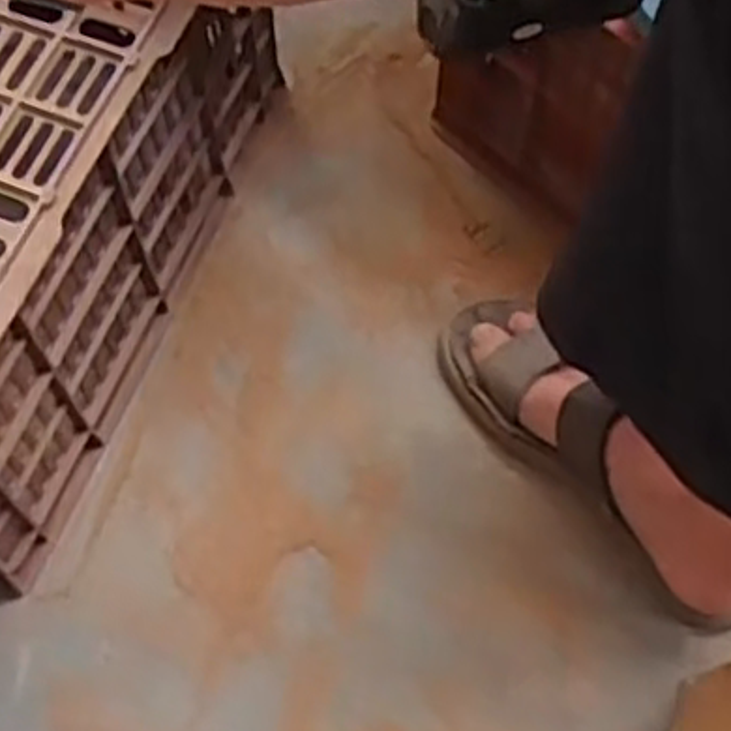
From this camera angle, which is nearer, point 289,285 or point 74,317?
point 74,317

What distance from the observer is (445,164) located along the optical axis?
90.9 centimetres

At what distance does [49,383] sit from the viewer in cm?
73.4

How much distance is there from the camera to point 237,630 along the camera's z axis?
785 mm

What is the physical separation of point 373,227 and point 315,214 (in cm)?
4.5

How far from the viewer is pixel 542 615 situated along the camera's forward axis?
0.798 metres

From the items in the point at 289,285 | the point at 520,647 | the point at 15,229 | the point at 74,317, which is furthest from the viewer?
the point at 289,285

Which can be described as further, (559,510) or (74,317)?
(559,510)

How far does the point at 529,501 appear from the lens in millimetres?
810

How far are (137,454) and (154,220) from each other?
165mm

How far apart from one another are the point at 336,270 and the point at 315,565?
21.8 centimetres

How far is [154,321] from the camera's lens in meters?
0.847

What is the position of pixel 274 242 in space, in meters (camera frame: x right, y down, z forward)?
(-0.069, -0.093, 0.886)

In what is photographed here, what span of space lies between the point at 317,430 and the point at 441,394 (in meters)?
0.091

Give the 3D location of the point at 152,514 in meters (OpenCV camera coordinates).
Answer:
(-0.146, 0.101, 0.817)

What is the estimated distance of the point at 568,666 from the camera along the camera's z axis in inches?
31.06

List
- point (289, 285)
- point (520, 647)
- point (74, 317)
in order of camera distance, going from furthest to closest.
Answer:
point (289, 285)
point (520, 647)
point (74, 317)

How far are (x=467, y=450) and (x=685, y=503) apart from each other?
157 millimetres

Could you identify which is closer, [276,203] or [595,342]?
[595,342]

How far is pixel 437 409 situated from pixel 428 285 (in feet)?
0.323

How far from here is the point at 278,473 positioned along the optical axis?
83.0 centimetres

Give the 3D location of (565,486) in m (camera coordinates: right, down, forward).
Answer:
(0.131, 0.078, 0.807)

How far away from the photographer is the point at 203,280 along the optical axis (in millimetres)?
881
